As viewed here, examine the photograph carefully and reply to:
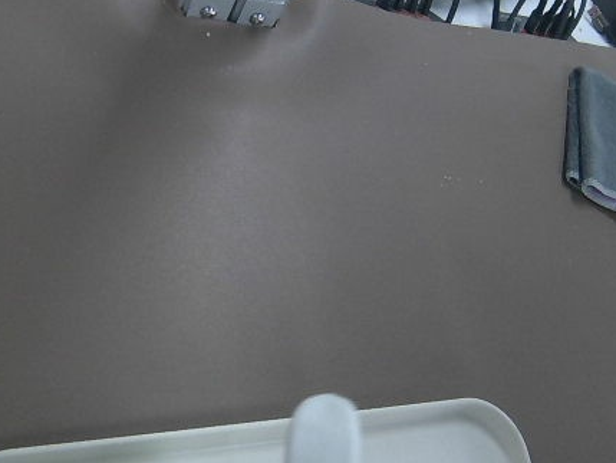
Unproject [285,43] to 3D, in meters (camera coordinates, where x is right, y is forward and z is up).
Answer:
(-0.015, 0.452, 0.124)

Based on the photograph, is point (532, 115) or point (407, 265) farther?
point (532, 115)

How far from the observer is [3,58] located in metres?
0.36

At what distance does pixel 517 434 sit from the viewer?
0.38 m

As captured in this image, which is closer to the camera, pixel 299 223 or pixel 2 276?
pixel 2 276

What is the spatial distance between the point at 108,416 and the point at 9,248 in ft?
0.31

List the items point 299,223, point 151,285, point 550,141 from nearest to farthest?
1. point 151,285
2. point 299,223
3. point 550,141

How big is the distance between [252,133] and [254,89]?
0.107 ft

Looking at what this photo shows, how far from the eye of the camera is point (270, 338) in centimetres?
35.7

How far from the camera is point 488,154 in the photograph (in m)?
0.49

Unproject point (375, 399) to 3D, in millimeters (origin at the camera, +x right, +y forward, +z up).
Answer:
(37, 367, -93)

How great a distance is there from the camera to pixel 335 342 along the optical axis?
0.37 metres

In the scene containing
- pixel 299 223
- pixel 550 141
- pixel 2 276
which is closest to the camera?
pixel 2 276

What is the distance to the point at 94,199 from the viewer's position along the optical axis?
0.35 m

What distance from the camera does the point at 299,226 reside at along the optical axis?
0.40m

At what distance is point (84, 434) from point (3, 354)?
2.06 inches

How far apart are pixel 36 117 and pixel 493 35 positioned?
363 millimetres

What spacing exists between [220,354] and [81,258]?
0.282 ft

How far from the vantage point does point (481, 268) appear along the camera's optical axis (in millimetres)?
440

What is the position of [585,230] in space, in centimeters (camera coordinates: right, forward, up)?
(20.1, 49.6, 0.0)

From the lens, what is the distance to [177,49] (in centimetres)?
41.4

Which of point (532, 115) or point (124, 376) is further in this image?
point (532, 115)

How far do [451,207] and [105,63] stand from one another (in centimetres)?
23.6
